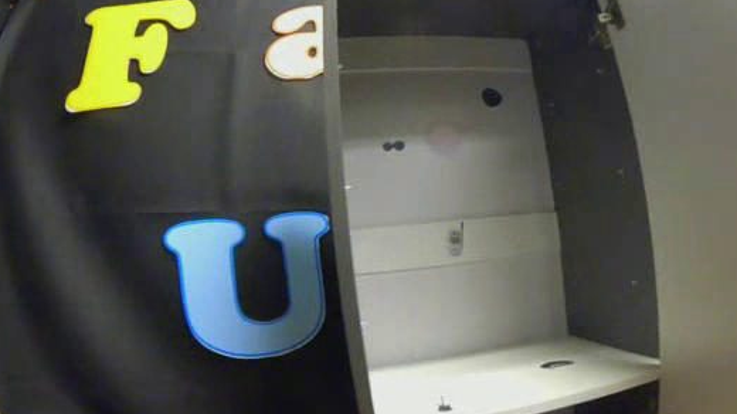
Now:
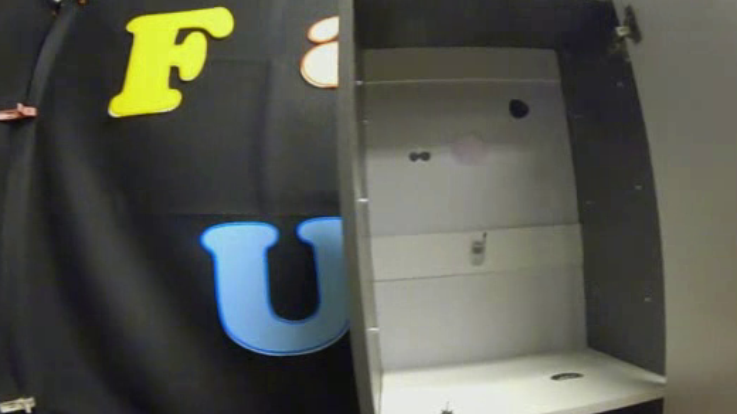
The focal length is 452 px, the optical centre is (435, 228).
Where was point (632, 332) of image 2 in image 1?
[617, 317]
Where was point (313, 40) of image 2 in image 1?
[278, 31]
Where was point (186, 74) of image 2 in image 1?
[146, 67]
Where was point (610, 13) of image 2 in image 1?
[591, 0]
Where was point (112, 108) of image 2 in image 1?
[69, 103]
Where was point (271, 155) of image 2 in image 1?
[235, 149]
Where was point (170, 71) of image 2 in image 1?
[130, 64]
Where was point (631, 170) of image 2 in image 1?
[612, 156]
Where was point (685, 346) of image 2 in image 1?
[678, 328]
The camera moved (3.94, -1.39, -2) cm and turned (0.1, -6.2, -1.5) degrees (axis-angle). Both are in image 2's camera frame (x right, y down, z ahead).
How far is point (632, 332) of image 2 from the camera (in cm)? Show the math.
In image 1: (617, 317)
Lens distortion: too large to triangulate
Estimated depth ≈ 57.0 cm
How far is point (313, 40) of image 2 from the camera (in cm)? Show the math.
In image 1: (278, 31)
Lens distortion: too large to triangulate
Estimated depth ≈ 91.8 cm
